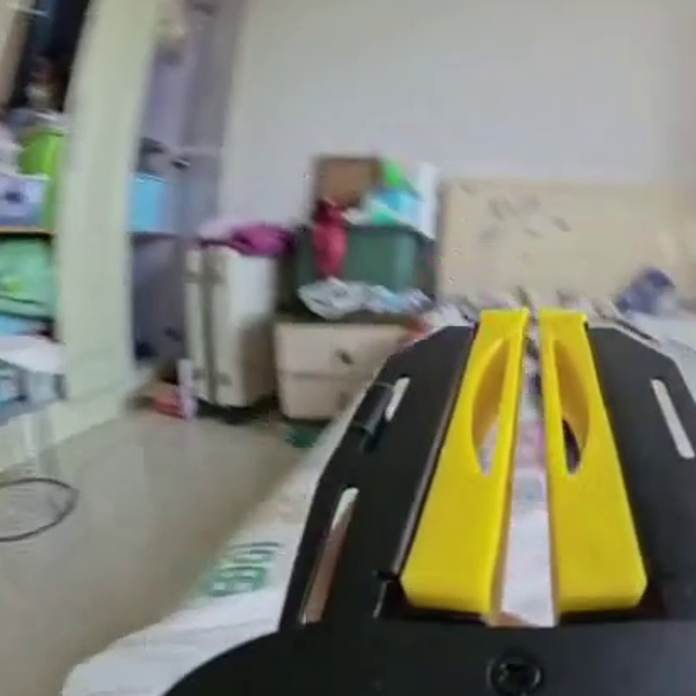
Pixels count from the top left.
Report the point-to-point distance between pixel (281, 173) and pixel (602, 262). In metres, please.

~2.92 m

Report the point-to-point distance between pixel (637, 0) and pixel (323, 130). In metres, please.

~3.10 m

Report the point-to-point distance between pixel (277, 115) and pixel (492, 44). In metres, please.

~2.04 m

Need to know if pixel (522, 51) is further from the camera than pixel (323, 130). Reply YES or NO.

NO.

